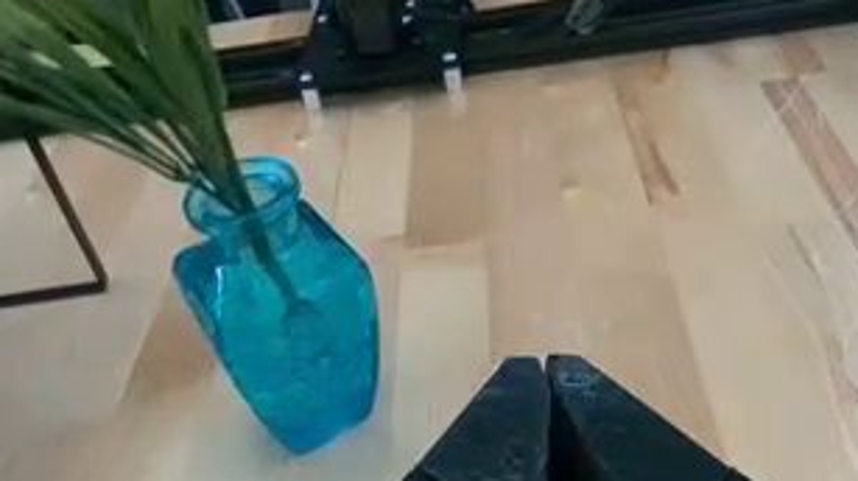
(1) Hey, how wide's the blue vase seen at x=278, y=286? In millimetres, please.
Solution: 67 mm.
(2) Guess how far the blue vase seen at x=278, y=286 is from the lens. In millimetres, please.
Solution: 357 mm.
